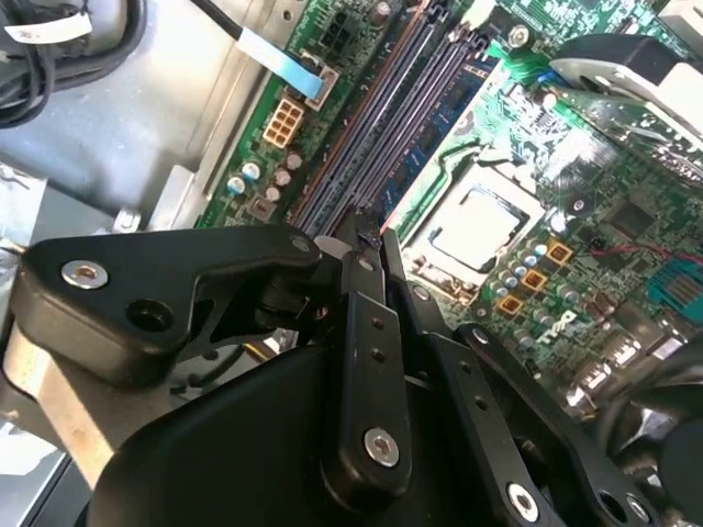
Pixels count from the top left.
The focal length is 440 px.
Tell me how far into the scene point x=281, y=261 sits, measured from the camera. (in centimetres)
10.2

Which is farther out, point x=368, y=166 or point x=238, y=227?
point x=368, y=166

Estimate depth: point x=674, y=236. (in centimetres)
22.5

